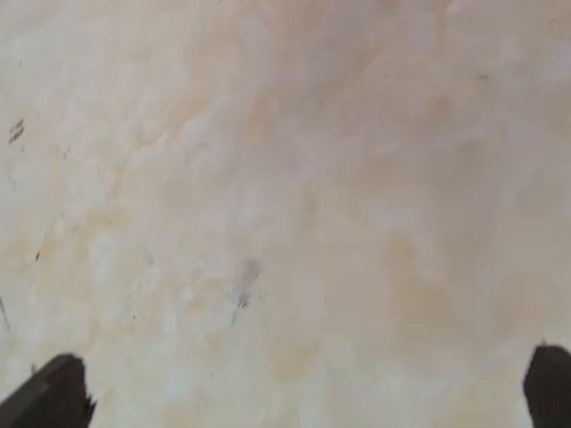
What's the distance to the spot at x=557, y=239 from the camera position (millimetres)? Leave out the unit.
171
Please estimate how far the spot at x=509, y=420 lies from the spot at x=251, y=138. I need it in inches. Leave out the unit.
6
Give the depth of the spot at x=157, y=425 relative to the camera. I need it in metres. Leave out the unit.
0.24
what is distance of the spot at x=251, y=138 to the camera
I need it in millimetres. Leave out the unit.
230
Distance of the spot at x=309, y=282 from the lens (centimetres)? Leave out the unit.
21
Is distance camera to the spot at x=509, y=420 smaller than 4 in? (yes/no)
No
